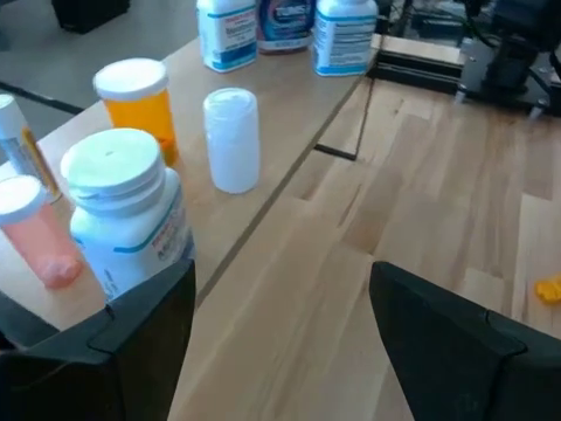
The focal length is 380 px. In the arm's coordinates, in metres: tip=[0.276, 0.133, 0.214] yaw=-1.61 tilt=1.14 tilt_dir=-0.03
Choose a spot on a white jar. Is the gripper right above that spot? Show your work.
White jar: at (124, 211)
Where the gripper would land: below the picture
Offset right in the picture ~ -0.063 m
Offset up in the picture ~ 0.043 m
Picture right, in the arm's axes = (cos(yaw), sin(yaw)) = (cos(-1.61), sin(-1.61)) = (-0.039, -0.999)
Picture up, in the arm's axes = (-sin(yaw), cos(yaw)) = (0.999, -0.039)
Move = offset right * picture right + offset up * picture up = -0.063 * (-0.039, -0.999) + 0.043 * (0.999, -0.039) = (0.045, 0.061) m
New position = tip + move = (0.276, 0.133) + (0.045, 0.061) = (0.321, 0.194) m
Length of the move = sqrt(0.045**2 + 0.061**2) = 0.076 m
Lined up (within 0.02 m)? 0.076 >= 0.02, so no
